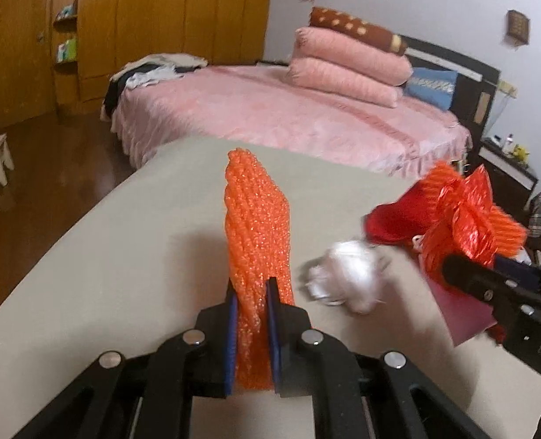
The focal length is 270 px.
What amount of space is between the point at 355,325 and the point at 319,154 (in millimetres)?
451

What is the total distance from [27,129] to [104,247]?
3076 mm

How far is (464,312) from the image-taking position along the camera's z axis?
0.13 metres

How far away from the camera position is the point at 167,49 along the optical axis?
2368 mm

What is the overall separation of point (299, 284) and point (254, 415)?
112 mm

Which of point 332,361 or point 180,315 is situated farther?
point 180,315

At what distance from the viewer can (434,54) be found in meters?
1.59

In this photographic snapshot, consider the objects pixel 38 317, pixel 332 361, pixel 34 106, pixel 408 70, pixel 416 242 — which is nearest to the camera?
pixel 332 361

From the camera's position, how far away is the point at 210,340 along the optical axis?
7.6 centimetres

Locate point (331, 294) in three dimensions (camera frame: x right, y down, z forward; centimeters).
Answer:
(4.8, 5.8, 20.4)

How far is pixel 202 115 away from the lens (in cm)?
67.4

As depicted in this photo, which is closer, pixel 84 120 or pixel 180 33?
pixel 84 120

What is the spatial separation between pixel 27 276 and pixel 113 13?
2.91 metres

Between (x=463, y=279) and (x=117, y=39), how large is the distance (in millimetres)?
3057

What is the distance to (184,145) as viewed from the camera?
1.327ft

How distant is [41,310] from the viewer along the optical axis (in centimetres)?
14.5

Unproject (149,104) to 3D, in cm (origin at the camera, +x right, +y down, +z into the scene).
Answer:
(-44.3, -43.2, 87.0)

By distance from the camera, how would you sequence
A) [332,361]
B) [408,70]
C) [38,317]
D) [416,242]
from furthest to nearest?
1. [408,70]
2. [416,242]
3. [38,317]
4. [332,361]

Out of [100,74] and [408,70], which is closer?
[408,70]

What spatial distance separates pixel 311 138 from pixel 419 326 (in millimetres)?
534

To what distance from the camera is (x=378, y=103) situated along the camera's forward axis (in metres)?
1.25

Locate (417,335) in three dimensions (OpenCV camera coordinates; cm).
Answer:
(12.2, 9.4, 18.4)

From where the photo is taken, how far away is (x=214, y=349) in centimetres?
7.2
